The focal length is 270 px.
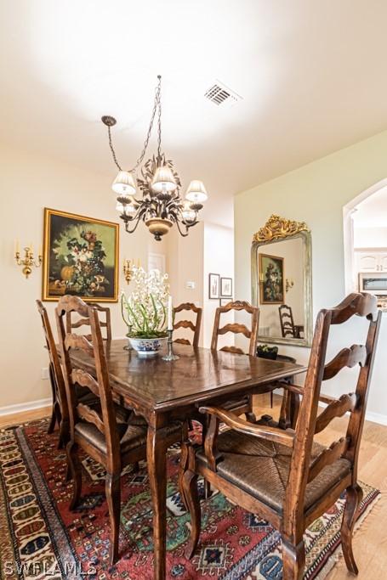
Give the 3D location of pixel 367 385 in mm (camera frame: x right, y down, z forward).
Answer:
(662, 363, 1027)

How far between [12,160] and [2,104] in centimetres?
76

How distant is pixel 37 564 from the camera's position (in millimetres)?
1146

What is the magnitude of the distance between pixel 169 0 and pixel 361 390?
220 centimetres

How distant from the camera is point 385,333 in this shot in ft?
8.44

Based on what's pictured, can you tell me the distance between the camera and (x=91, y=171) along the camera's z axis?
349 cm

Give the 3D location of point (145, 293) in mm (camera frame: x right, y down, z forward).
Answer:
(-330, 23, 1834)

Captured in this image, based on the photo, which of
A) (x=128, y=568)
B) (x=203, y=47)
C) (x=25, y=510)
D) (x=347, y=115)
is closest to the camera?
(x=128, y=568)

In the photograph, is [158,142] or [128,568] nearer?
[128,568]

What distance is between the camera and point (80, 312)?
3.92 ft

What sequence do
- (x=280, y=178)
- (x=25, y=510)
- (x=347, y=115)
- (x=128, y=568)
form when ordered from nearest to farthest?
1. (x=128, y=568)
2. (x=25, y=510)
3. (x=347, y=115)
4. (x=280, y=178)

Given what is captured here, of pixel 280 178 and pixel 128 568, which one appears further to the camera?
pixel 280 178

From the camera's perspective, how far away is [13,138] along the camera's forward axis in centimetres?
278

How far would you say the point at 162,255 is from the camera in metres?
4.89

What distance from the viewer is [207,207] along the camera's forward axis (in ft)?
15.0

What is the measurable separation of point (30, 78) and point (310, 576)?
3394mm

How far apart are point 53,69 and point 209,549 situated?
3070mm

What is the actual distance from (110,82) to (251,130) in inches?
52.0

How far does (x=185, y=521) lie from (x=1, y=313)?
2641mm

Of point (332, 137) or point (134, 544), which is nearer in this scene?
point (134, 544)

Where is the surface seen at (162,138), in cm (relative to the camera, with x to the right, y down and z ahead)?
(-32, -156, 278)

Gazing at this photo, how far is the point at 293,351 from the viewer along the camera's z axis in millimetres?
3309

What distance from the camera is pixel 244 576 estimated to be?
110 cm
